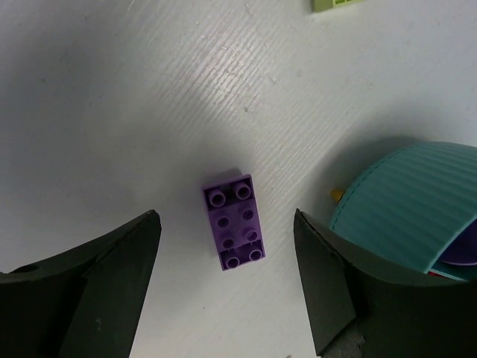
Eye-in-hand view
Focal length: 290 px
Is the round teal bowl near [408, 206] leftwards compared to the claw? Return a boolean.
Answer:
False
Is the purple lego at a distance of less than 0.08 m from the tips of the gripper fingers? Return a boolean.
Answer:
True
